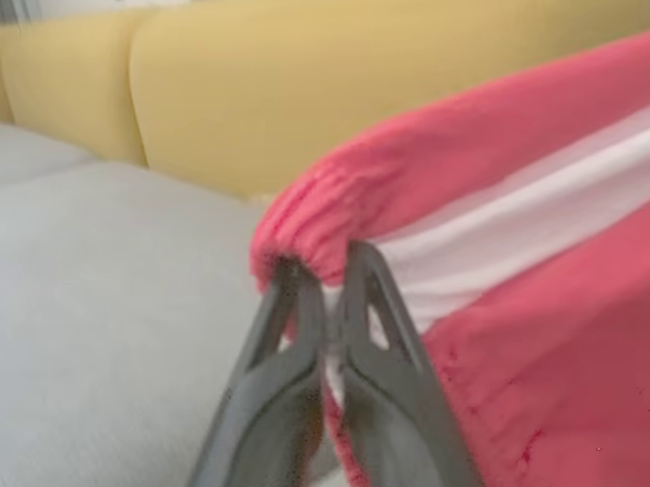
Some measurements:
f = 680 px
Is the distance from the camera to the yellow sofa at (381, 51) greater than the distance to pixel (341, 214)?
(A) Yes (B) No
(A) Yes
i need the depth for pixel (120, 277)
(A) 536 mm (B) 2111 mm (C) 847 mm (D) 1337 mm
(C) 847 mm
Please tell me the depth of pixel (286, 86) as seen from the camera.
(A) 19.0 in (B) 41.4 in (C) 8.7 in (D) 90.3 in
(B) 41.4 in
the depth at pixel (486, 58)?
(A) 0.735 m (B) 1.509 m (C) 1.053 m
(A) 0.735 m
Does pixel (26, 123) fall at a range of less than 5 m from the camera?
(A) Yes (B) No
(A) Yes
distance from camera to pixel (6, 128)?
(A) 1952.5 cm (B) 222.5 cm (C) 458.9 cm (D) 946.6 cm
(B) 222.5 cm
